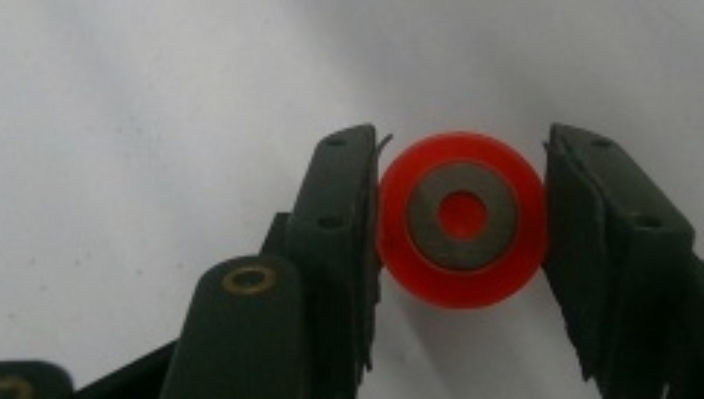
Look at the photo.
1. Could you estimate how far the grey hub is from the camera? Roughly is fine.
86 millimeters, roughly.
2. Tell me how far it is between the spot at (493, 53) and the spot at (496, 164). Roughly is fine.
Approximately 59 millimeters.
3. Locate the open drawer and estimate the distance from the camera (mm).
The camera can't see the open drawer from here.
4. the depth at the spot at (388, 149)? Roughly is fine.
About 135 millimeters.
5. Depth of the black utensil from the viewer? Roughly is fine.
I'd need a view that shows the black utensil, and this one doesn't.
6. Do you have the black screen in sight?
No.
